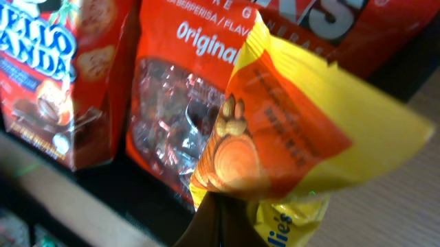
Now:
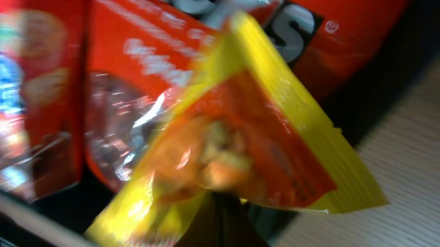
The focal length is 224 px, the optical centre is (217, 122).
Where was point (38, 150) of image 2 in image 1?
[81, 121]
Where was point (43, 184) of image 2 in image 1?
[81, 156]
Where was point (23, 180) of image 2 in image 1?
[67, 149]
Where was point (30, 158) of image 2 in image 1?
[74, 128]
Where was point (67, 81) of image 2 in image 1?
[113, 60]
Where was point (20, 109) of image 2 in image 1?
[70, 79]
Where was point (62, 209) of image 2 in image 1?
[96, 182]
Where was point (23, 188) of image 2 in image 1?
[66, 157]
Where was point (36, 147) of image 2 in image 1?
[80, 119]
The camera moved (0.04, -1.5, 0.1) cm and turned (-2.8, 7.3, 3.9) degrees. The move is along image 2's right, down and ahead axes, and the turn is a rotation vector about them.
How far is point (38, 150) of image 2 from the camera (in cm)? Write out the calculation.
Match in image 1: (81, 121)
Lens distortion: small
Corrected for the turn = (81, 121) rotated by (2.8, -7.3, -3.9) degrees = (38, 121)
Shift in y = 121 - 150 = -29 px
Pixels from centre = 121 - 122 = -1 px
Depth = (focal length * move down - pixels from centre * move ahead) / shift = (224 * (-1.5) - (-1) * 0.1) / (-29) = (-336 - (-0.1)) / (-29) = -335.9 / (-29) = 11.6 cm
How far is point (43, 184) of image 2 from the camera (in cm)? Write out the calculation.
Match in image 1: (81, 156)
Lens distortion: small
Corrected for the turn = (81, 156) rotated by (2.8, -7.3, -3.9) degrees = (42, 158)
Shift in y = 158 - 184 = -26 px
Pixels from centre = 158 - 122 = 36 px
Depth = (focal length * move down - pixels from centre * move ahead) / shift = (224 * (-1.5) - 36 * 0.1) / (-26) = (-336 - 3.6) / (-26) = -339.6 / (-26) = 13.1 cm
